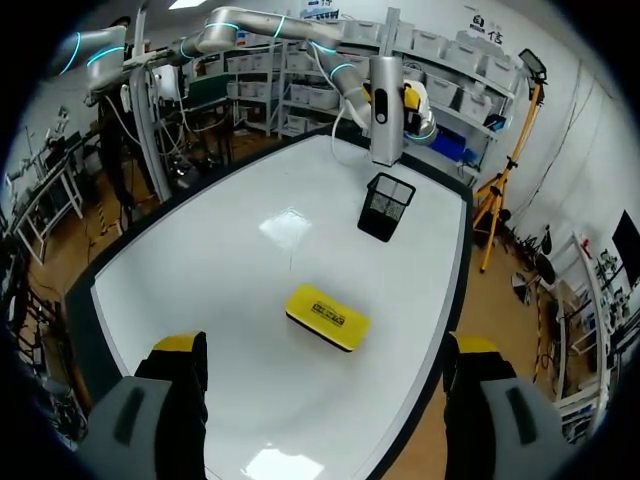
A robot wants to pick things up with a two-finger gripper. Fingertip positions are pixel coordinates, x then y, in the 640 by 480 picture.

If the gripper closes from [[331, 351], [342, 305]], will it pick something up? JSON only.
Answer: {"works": true}

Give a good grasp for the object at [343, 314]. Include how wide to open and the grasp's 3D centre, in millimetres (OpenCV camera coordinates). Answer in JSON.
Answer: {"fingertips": [[309, 343], [346, 304]], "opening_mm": 80, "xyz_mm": [5, 107, 277]}

